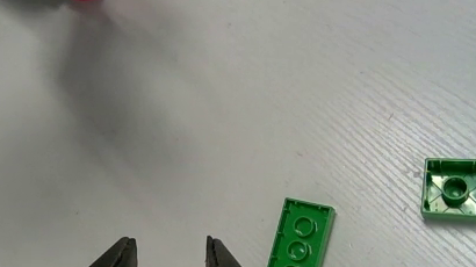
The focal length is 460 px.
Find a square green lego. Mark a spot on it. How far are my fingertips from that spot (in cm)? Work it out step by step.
Where the fingertips would meet: at (170, 249), depth ~ 14.9 cm
Square green lego: at (456, 182), depth ~ 25.4 cm
Ahead = object depth - fingertip depth = 25.4 - 14.9 = 10.5 cm
Right of the fingertips ~ 15.7 cm
Down from the fingertips ~ -2.5 cm
Straight-line distance = sqrt(ahead**2 + right**2 + down**2) = sqrt(10.5**2 + 15.7**2 + (-2.5)**2) = 19.1 cm
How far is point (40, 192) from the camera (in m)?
0.438
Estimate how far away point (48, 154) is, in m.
0.443
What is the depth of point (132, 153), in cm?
39.0
